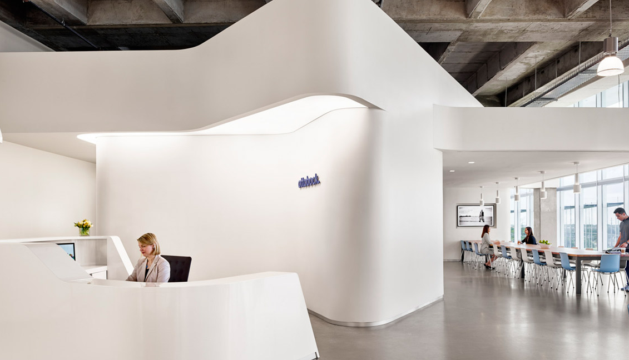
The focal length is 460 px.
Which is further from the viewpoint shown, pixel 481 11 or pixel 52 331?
pixel 481 11

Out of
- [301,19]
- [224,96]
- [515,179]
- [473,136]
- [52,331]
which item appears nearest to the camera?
[52,331]

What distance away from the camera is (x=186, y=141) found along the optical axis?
773 centimetres

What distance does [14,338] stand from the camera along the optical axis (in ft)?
13.0

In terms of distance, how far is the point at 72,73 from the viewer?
731 cm

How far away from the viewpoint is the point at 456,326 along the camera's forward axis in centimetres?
613

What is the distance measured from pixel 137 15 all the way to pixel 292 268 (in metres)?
5.80

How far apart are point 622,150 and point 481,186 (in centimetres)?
820

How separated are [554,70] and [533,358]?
993 centimetres

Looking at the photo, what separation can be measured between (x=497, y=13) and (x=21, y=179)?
30.7 feet

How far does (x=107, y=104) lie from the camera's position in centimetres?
729

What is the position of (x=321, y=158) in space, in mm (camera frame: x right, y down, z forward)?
(93, -309, 6619)

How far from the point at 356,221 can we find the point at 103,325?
3425mm

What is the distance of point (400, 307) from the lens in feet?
21.7

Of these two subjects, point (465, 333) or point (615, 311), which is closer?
point (465, 333)

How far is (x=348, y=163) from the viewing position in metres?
6.16

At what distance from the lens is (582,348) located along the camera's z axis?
5.14 metres

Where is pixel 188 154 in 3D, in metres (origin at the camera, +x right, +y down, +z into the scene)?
(-2.17, -0.43, 7.75)

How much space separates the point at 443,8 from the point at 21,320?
315 inches

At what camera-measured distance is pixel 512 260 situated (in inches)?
515

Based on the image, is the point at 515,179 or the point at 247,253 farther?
the point at 515,179

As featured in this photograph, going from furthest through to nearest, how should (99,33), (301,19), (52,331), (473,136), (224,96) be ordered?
1. (99,33)
2. (473,136)
3. (224,96)
4. (301,19)
5. (52,331)

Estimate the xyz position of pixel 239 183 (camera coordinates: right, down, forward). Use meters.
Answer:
(-1.27, 0.06, 7.66)
